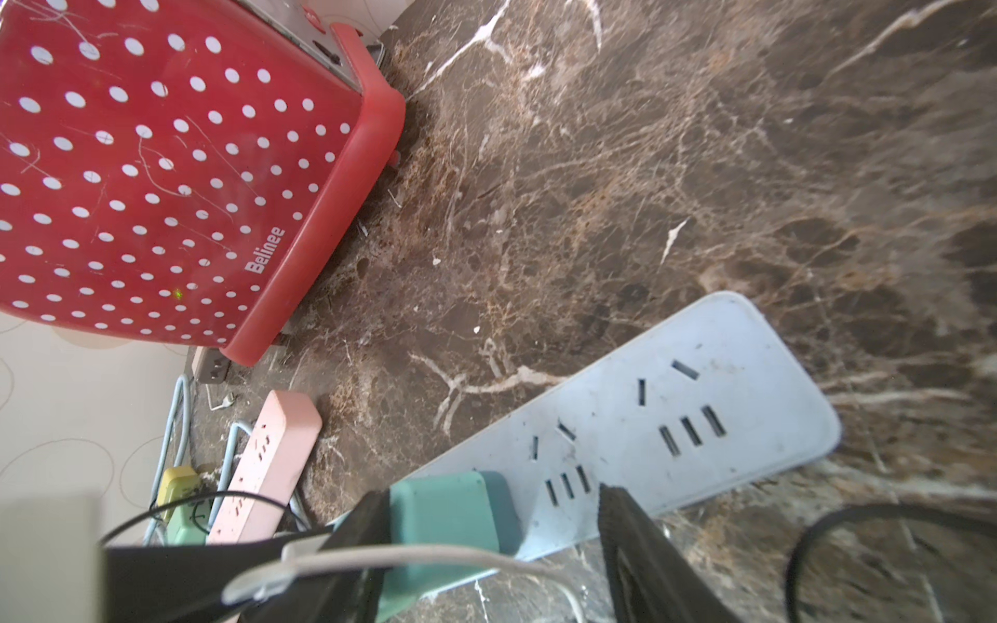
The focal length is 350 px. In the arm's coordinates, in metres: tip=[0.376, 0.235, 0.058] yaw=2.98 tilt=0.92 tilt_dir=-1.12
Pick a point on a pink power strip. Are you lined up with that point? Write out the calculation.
Pink power strip: pixel (288, 422)
Spot straight below the gripper: (555, 486)
Gap right in the picture ~ -0.202 m
Gap up in the picture ~ 0.012 m
Picture right, in the arm's axes = (cos(yaw), sin(yaw)) = (cos(2.98), sin(2.98)) = (-0.987, 0.161)
Picture up, in the arm's axes = (-sin(yaw), cos(yaw)) = (-0.161, -0.987)
Move = gap right * picture right + gap up * picture up = -0.202 * (-0.987, 0.161) + 0.012 * (-0.161, -0.987) = (0.197, -0.044) m
Goal = tip + move = (0.376, 0.235) + (0.197, -0.044) = (0.573, 0.191) m
Distance to move = sqrt(0.197**2 + (-0.044)**2) = 0.202 m
Lined up (within 0.02 m)? 0.202 >= 0.02, so no
